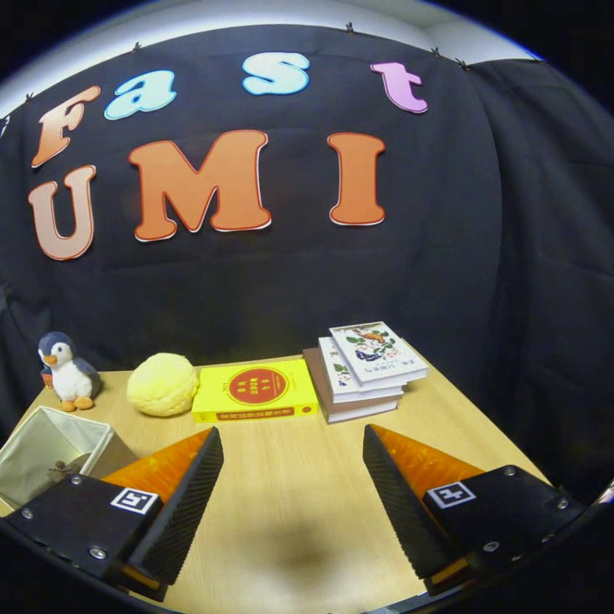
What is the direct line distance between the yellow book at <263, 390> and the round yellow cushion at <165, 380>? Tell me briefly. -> Estimated: 20.8 cm.
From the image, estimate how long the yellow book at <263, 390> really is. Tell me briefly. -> 25.3 cm or so.
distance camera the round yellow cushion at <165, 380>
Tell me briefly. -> I'd estimate 51.4 cm.
